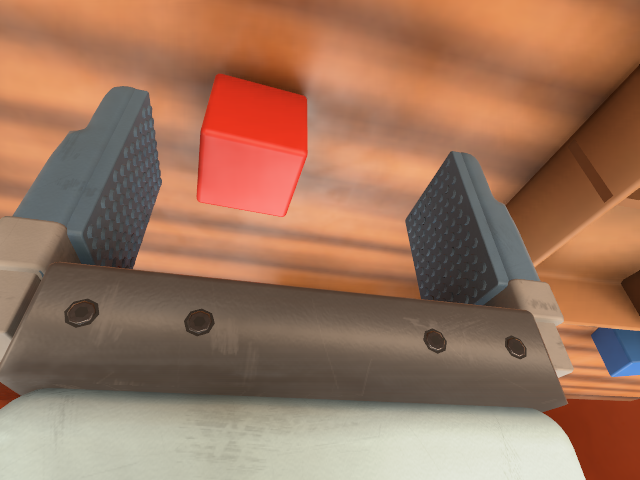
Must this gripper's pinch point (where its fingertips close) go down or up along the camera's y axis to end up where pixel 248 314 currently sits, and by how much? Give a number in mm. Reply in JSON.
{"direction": "down", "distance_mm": 38}

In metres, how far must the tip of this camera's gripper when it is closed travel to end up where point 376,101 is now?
0.045

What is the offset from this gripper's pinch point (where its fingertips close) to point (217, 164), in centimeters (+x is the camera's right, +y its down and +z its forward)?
(-2.8, 0.0, -0.4)

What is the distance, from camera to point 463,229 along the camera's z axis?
0.111m

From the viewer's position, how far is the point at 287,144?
12.1 centimetres

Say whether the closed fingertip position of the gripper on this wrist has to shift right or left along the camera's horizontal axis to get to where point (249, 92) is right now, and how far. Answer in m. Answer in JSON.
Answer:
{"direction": "left", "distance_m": 0.019}

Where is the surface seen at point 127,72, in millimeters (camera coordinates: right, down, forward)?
(-70, -61, 134)

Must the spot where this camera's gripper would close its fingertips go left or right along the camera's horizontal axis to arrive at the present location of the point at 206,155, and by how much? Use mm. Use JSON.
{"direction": "left", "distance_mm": 31}

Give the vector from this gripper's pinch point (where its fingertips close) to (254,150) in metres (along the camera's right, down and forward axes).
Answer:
(-0.015, -0.004, -0.009)

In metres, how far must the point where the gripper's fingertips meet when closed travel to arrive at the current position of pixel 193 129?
0.057

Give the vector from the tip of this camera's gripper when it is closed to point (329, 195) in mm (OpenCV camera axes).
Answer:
(12, 3, 60)

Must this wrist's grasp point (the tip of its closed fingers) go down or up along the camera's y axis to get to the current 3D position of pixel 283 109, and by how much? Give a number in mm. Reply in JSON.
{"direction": "up", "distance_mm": 21}

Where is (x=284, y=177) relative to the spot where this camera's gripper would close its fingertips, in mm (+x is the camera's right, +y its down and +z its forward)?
(-6, 3, 1)

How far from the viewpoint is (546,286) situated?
0.093 metres

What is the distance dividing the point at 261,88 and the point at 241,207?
45mm

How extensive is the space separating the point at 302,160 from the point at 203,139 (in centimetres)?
3.2

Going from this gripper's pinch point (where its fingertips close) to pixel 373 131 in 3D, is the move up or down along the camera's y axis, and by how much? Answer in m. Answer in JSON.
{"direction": "up", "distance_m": 0.021}

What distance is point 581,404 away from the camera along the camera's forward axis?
11.573 feet

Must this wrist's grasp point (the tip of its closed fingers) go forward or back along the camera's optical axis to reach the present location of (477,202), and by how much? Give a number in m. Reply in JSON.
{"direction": "back", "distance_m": 0.019}

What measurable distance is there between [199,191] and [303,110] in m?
0.048
